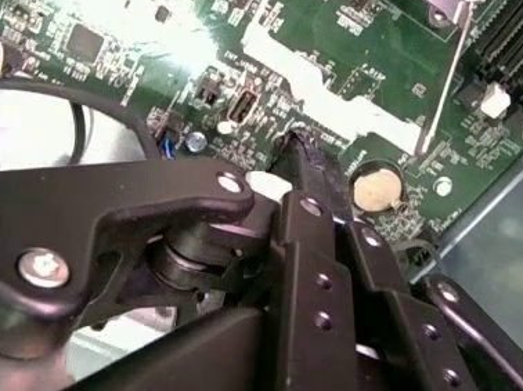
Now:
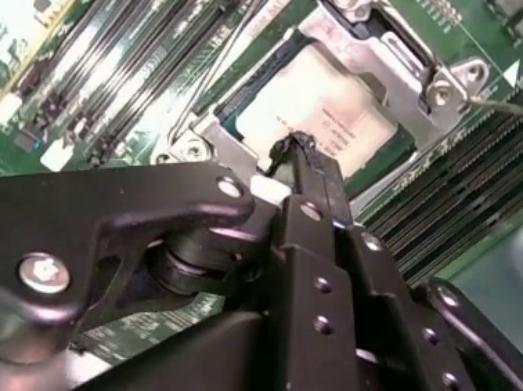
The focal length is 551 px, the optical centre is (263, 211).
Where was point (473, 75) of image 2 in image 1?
out of view
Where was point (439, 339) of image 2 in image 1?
on the gripper
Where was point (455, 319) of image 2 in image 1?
on the gripper
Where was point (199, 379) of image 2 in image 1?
on the gripper
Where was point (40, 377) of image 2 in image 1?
on the gripper
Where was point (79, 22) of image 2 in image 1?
out of view
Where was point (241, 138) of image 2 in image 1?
out of view
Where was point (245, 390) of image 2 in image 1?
on the gripper
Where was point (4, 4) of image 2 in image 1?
out of view
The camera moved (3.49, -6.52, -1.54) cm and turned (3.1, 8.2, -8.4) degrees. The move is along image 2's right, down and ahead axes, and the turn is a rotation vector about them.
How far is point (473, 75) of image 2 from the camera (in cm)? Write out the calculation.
Same point in image 1: out of view, so can't triangulate
Depth: about 18.4 cm
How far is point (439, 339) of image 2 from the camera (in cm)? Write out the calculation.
Same point in image 1: it moves with the camera, so can't triangulate
Depth: about 9.9 cm
